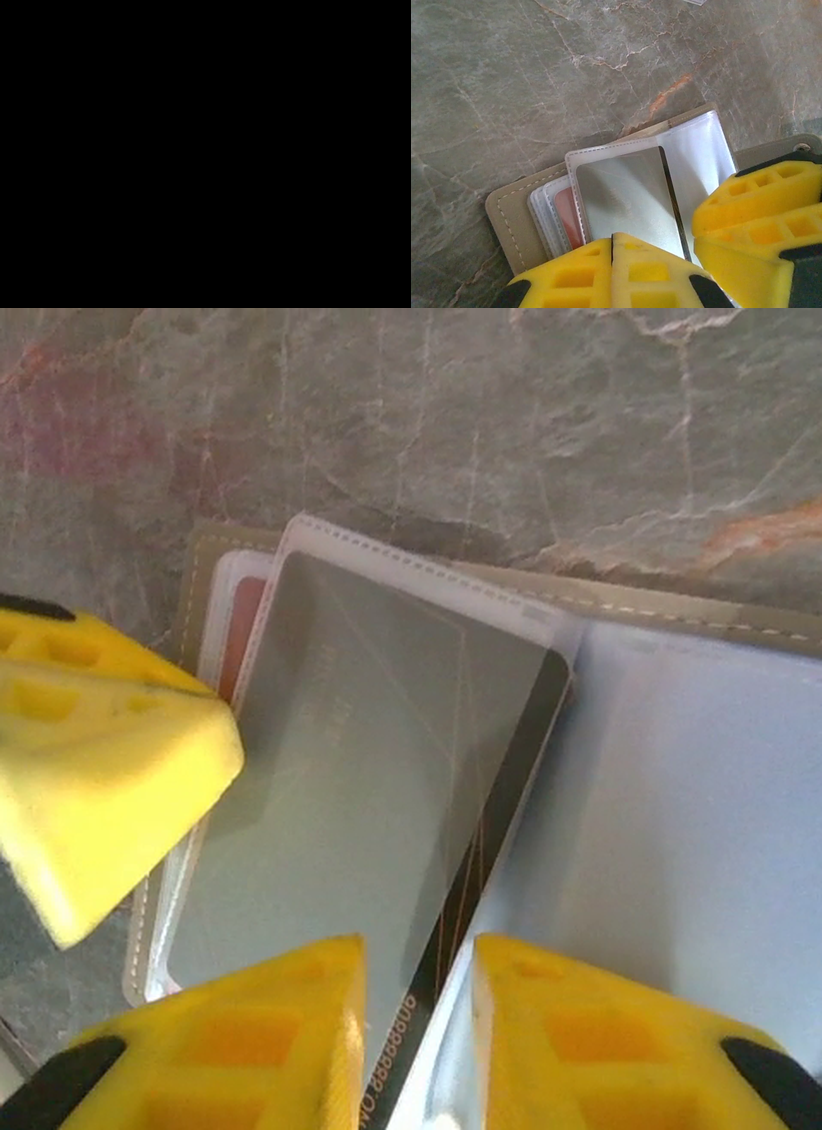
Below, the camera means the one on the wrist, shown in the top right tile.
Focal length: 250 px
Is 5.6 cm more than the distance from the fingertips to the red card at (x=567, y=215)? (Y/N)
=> Y
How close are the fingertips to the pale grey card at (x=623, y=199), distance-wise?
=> Approximately 1.1 in
